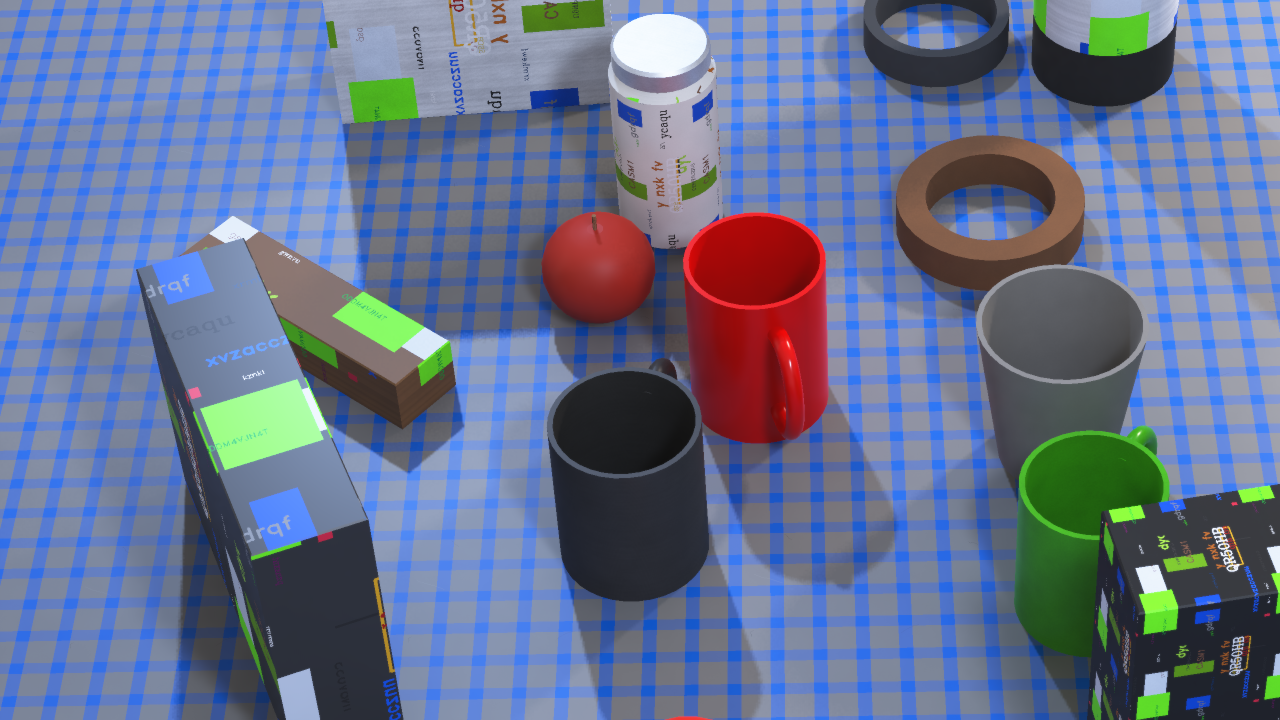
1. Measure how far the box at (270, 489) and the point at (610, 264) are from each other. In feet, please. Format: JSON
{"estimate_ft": 1.1}
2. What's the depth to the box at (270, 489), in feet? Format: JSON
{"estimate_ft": 4.9}
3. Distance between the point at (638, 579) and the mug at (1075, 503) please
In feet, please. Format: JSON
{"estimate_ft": 0.8}
